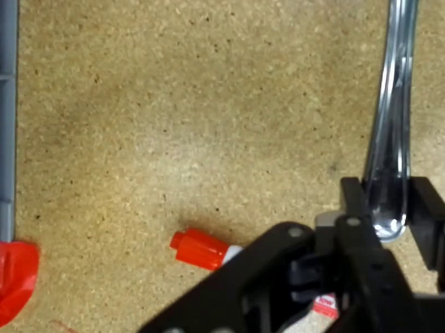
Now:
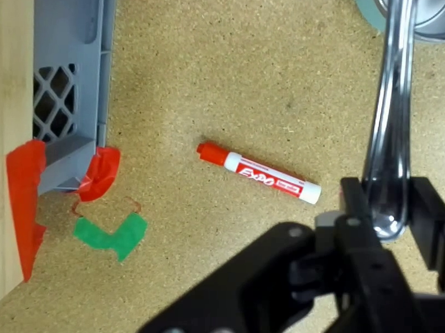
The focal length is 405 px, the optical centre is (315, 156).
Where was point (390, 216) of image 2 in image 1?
moved
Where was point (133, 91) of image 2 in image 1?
[56, 146]
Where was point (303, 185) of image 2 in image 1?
hidden
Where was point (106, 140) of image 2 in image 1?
[14, 230]
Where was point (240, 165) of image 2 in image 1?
hidden
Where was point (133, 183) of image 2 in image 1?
[64, 299]
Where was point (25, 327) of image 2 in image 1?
out of view
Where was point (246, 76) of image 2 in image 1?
[257, 117]
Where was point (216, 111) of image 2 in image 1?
[203, 178]
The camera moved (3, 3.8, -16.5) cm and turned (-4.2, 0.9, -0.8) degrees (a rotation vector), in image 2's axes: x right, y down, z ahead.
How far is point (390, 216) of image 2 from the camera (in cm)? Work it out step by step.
Same point in image 1: it moved, so can't triangulate
Estimated depth ≈ 16.6 cm
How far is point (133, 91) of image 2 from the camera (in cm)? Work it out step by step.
Same point in image 1: (56, 146)
Lens distortion: small
With the camera's turn undone = (56, 146) rotated by (4.2, -0.9, 0.8) degrees = (46, 112)
Disparity in x = 46 − 133 = -87 px
Pixels from centre = 46 − 315 = -269 px
Depth = (focal length × move right − pixels from centre × move ahead) / disparity = (405 × 3 − (-269) × (-16.5)) / (-87) = (1215 − 4438.5) / (-87) = -3223.5 / (-87) = 37.1 cm
